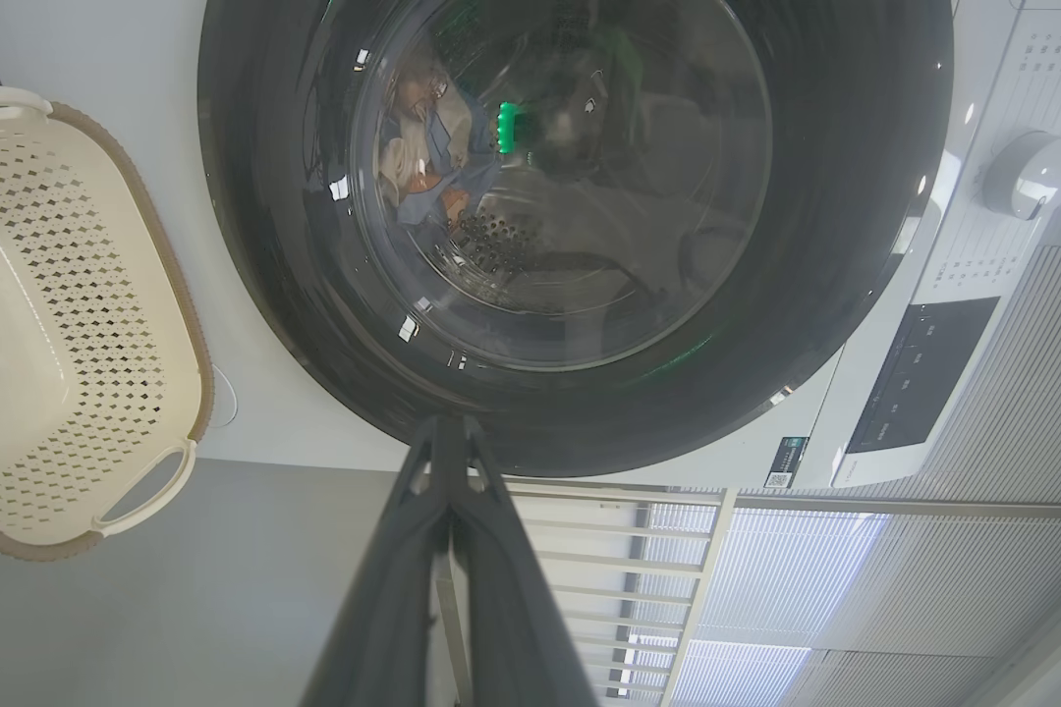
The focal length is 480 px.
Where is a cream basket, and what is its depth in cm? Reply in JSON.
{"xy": [24, 361], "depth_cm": 39.7}
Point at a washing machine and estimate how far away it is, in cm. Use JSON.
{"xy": [640, 227], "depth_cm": 34.9}
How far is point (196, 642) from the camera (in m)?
0.589
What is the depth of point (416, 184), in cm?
37.8
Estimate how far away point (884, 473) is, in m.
0.411
